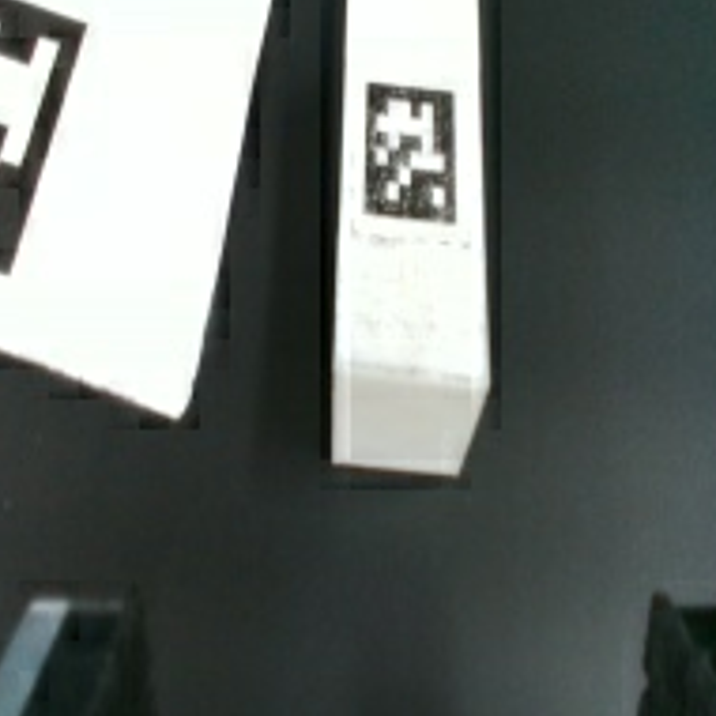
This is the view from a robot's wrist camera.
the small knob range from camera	Small knob not found.
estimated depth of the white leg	123 millimeters.
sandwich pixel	Not in this picture.
